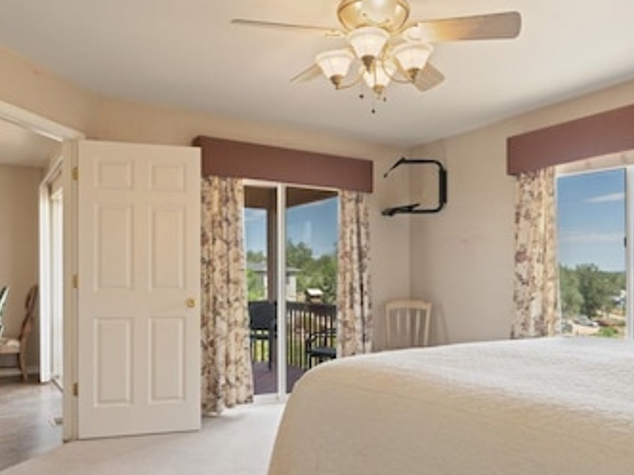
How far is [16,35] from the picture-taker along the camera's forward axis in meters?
3.09

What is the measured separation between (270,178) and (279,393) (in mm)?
1926

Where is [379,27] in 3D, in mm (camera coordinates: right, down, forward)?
(263, -864, 2316)

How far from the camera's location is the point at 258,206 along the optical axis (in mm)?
4915

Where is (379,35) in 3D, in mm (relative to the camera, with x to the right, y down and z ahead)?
(256, -812, 2254)

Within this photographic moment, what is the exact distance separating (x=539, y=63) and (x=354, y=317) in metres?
2.66

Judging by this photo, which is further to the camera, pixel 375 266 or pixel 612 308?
pixel 375 266

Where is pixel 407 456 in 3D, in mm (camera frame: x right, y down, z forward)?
(267, 646, 1518)

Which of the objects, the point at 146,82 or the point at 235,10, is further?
the point at 146,82

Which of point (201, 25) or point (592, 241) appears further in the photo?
point (592, 241)

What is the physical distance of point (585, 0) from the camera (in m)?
2.60

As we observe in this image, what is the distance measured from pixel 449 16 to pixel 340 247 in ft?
8.65

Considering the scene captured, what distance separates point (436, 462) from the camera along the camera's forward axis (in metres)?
1.43

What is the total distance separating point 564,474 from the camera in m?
1.13

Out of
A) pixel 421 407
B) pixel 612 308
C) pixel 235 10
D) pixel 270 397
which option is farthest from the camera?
pixel 270 397

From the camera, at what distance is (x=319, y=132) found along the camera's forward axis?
16.3 feet

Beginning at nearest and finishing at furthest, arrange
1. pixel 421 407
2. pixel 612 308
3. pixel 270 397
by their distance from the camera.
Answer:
pixel 421 407 → pixel 612 308 → pixel 270 397

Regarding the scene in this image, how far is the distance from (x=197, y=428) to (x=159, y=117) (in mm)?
2385

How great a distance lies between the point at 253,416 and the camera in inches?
166

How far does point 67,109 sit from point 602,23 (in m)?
3.28

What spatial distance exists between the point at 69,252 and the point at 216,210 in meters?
1.15

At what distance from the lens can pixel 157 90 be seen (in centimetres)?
395

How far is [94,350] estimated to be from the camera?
3.66 meters
